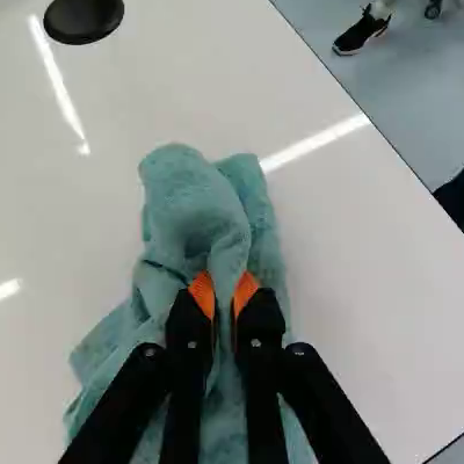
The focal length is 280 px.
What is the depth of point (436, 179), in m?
1.088
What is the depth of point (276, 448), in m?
0.087
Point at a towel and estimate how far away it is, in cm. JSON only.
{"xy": [207, 216], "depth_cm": 15.1}
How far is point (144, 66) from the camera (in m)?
0.280
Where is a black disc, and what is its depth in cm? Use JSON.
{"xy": [86, 14], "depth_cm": 30.0}
